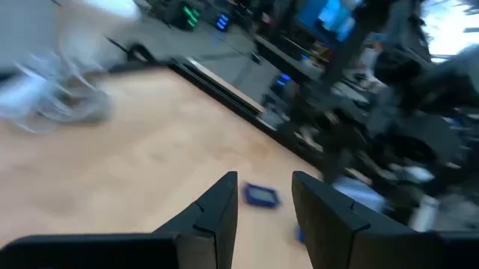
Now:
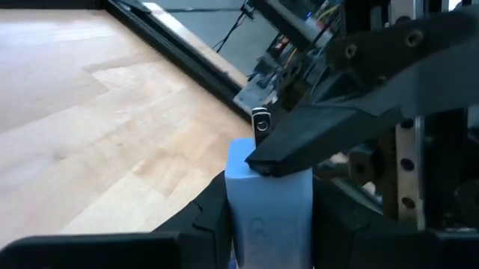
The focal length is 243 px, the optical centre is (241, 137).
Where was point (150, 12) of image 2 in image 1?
[196, 67]
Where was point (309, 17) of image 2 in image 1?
[304, 58]
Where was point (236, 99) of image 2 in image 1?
[261, 120]
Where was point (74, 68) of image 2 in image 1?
[168, 104]
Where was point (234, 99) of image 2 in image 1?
[260, 120]
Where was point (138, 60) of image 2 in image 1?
[196, 98]
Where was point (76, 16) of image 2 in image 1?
[158, 74]
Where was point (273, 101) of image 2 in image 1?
[287, 119]
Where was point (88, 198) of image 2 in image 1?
[197, 166]
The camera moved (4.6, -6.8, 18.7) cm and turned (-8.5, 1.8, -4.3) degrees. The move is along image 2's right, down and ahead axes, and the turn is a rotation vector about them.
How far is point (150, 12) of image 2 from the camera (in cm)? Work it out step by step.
Same point in image 1: (196, 67)
Lens distortion: small
Without the rotation = (196, 67) rotated by (8.5, -1.8, 4.3) degrees = (192, 22)
Shift in x = 192 - 150 = 42 px
Pixels from centre = 192 - 241 = -49 px
Depth = (focal length * move right - pixels from centre * move ahead) / shift = (243 * 4.6 - (-49) * 18.7) / 42 = (1117.8 - (-916.3)) / 42 = 2034.1 / 42 = 48.4 cm
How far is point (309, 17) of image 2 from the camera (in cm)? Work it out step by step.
Same point in image 1: (304, 58)
Lens distortion: small
Without the rotation = (304, 58) rotated by (8.5, -1.8, 4.3) degrees = (307, 22)
Shift in y = 22 - 17 = 5 px, too small to triangulate
Depth ~ 82.1 cm
